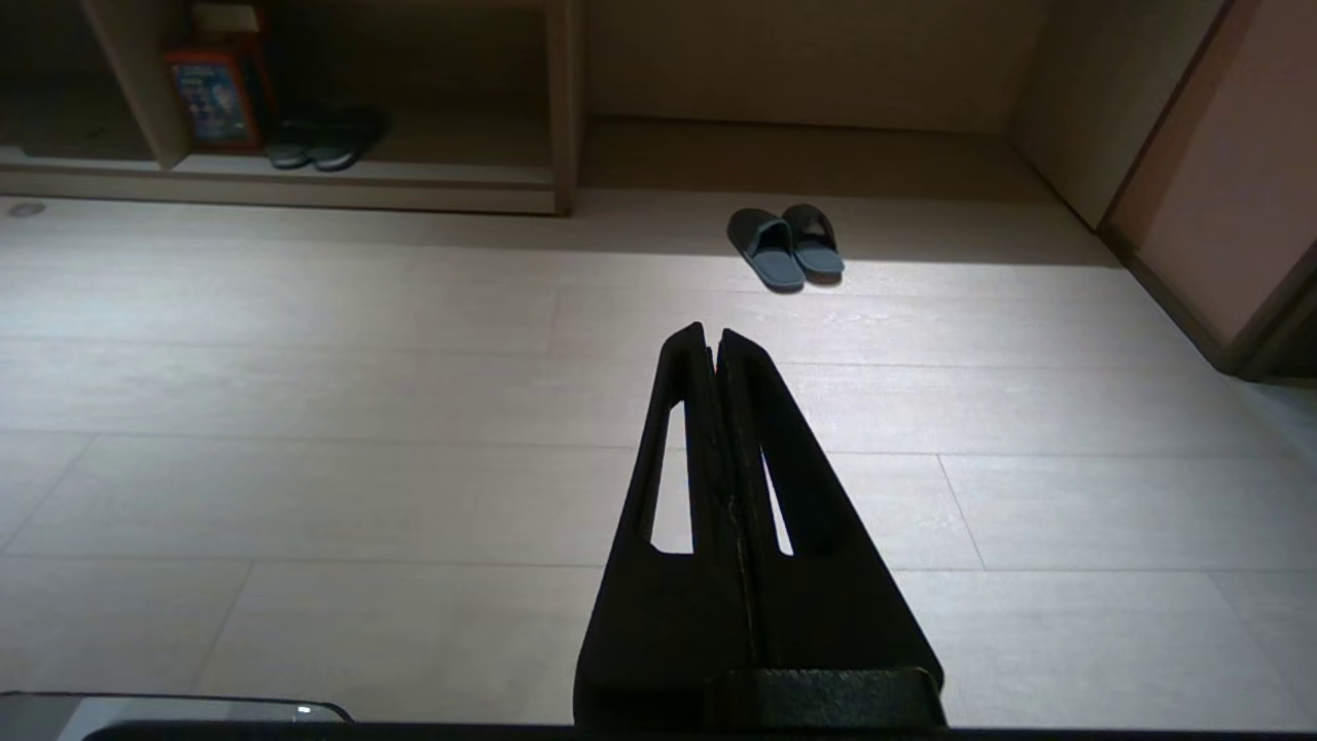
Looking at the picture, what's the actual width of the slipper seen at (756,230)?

10.6cm.

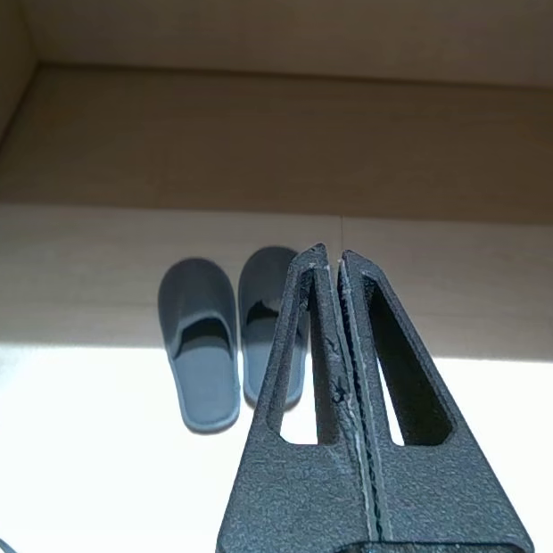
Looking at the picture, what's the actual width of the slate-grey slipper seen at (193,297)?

9.6cm.

